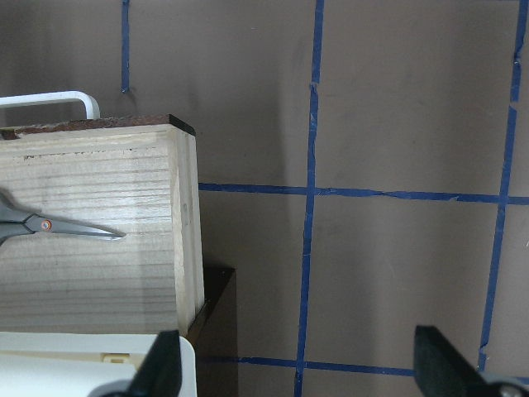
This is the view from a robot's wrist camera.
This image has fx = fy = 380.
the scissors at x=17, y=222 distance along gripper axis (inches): 10
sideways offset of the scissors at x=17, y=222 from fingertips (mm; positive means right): -274
